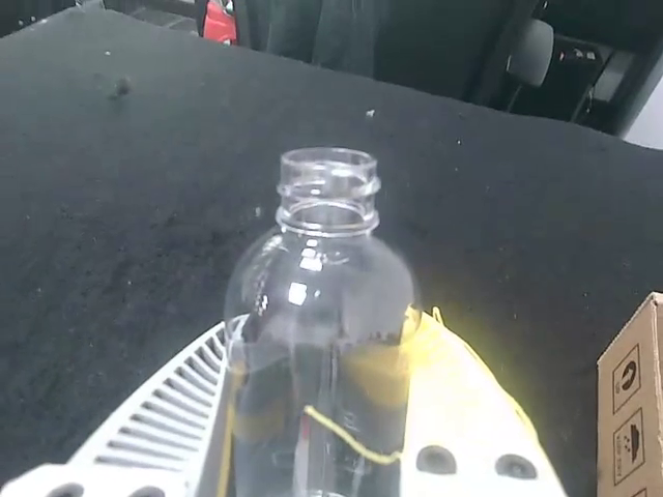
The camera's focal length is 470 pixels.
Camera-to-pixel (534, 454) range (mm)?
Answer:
roughly 77 mm
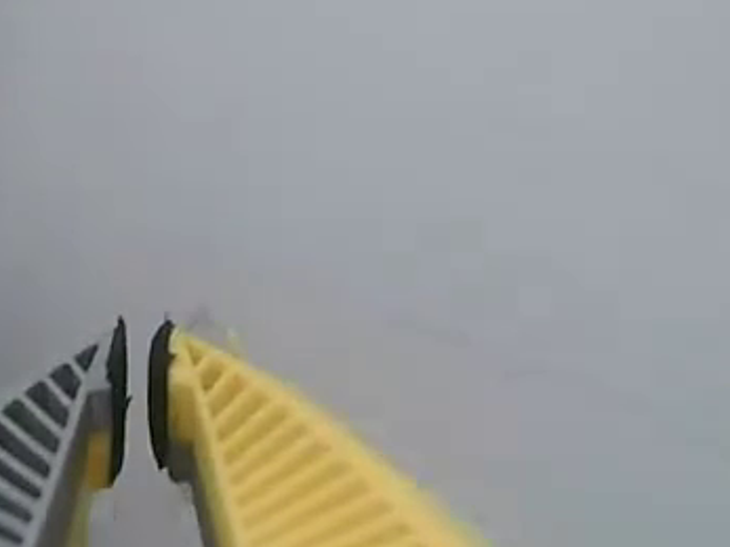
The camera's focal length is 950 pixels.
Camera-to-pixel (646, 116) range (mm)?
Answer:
roughly 509 mm
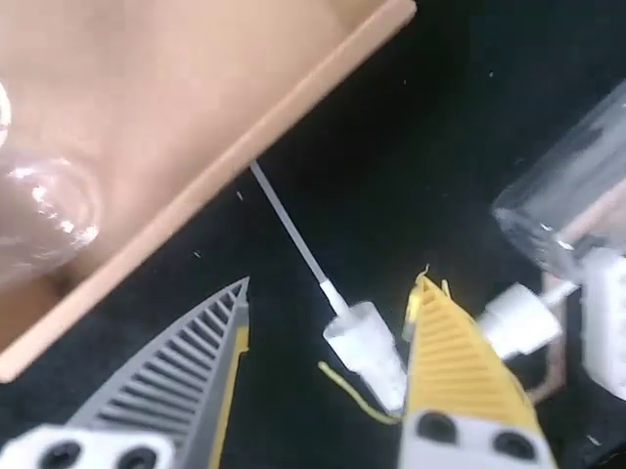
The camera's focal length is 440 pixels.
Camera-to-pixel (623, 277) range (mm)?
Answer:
roughly 188 mm
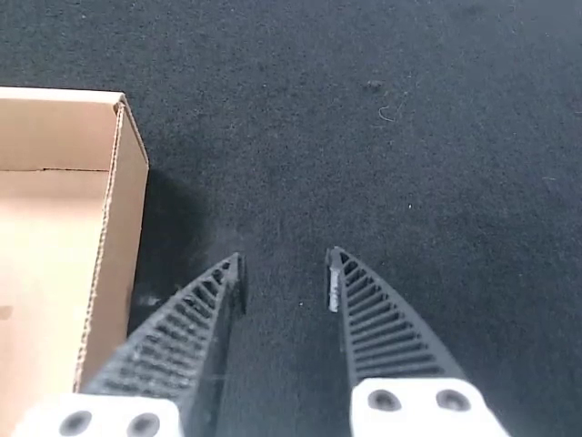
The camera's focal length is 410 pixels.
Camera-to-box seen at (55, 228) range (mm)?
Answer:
roughly 194 mm
